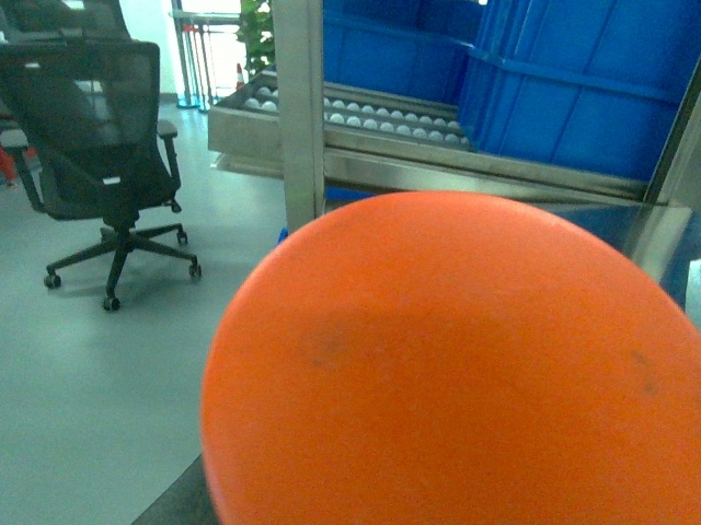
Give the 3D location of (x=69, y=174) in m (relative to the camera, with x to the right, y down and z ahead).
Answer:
(-1.058, -0.359, 1.610)

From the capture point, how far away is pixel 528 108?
2.530ft

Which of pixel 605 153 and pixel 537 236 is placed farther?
pixel 605 153

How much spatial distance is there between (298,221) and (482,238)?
0.700m

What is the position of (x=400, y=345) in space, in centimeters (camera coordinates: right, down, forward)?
(0.6, 1.1, 6.9)

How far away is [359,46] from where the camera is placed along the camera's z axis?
114.2cm

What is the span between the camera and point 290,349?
70 millimetres

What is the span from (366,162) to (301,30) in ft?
0.707

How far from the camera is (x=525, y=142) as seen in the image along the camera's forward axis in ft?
2.633

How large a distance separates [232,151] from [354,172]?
20.9 centimetres

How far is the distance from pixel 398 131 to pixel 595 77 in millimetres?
386

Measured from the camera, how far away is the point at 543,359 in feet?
0.224

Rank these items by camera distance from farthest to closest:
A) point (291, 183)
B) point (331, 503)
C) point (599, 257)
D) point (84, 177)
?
point (84, 177), point (291, 183), point (599, 257), point (331, 503)

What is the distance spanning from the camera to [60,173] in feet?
5.279

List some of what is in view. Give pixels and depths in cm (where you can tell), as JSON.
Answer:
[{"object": "orange dome", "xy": [460, 373], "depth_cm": 6.7}, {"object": "office chair", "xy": [100, 164]}]

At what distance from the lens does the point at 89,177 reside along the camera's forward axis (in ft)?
5.195

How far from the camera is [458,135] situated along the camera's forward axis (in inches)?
39.74

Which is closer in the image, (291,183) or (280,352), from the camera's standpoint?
(280,352)
